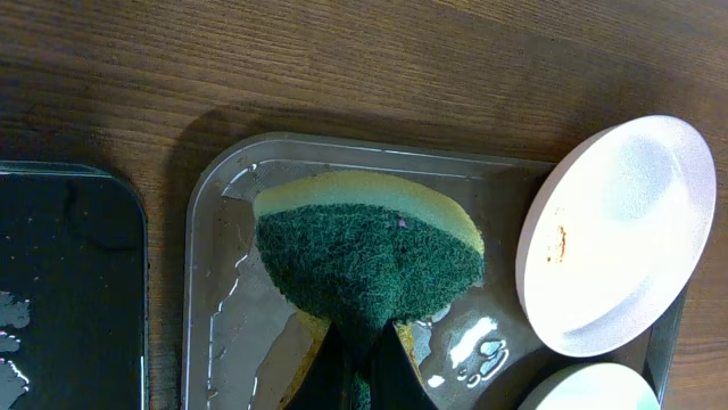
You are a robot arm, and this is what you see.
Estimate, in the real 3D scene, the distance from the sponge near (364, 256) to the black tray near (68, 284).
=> Around 17.9 cm
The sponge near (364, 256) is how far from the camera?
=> Around 8.5 cm
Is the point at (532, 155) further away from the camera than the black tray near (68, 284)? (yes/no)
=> Yes
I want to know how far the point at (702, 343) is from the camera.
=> Around 38.3 cm
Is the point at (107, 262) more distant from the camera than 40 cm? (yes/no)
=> No
